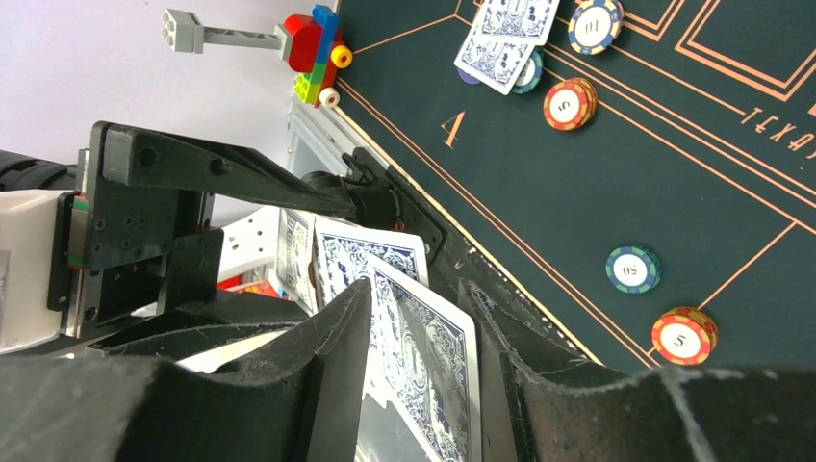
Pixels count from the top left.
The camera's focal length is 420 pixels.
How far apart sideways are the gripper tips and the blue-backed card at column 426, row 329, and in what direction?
0.6 cm to the right.
